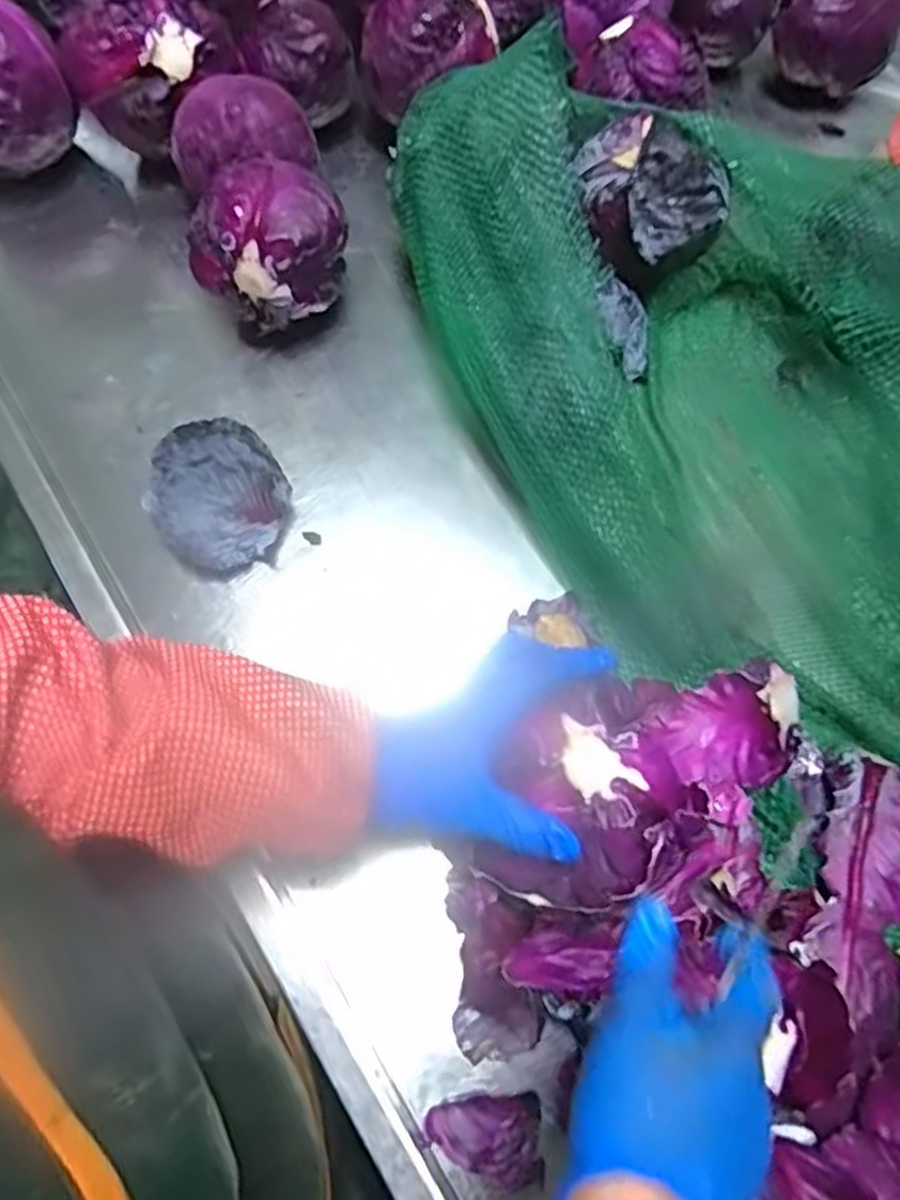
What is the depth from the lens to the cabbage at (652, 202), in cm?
60.3
